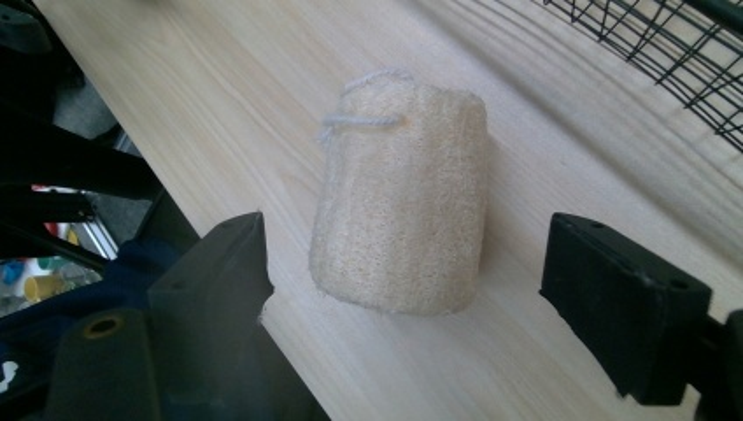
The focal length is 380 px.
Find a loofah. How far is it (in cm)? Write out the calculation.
Pixel: (403, 211)
Opposite edges: (388, 311), (416, 81)
Size in the image = √((416 − 388)² + (311 − 81)²) = 232 px
Physical size ≈ 7.6 cm
Depth = focal length × physical size / size in the image = 380 × 7.6 / 232 = 12.4 cm
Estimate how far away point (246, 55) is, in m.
0.23
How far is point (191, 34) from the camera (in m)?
0.25
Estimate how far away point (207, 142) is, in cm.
24.3
